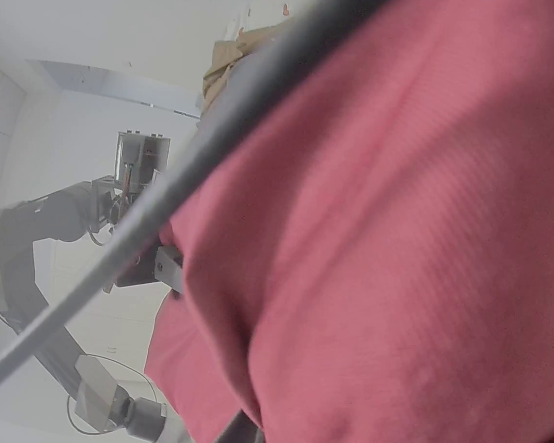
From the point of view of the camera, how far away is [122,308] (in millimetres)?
2443

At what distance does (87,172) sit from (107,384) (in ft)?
10.800

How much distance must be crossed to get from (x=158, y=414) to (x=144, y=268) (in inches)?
15.76

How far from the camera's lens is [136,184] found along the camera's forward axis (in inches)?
9.83

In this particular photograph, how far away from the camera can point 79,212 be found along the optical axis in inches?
9.51

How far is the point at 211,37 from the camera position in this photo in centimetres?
140.9

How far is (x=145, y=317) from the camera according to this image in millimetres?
2526

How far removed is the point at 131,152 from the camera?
0.237 meters

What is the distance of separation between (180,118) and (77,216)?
3.487 m

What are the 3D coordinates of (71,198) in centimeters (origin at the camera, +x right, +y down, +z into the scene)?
(-22.5, -3.2, 23.4)

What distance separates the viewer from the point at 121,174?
0.242 meters

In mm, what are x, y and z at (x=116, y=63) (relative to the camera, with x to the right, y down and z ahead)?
(-1389, -1412, 1832)

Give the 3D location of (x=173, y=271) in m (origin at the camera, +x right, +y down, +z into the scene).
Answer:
(-0.082, 0.038, 0.188)

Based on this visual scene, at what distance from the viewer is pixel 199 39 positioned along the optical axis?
1.447 metres

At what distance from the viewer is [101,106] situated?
9.352 ft

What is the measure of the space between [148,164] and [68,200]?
10.1 cm
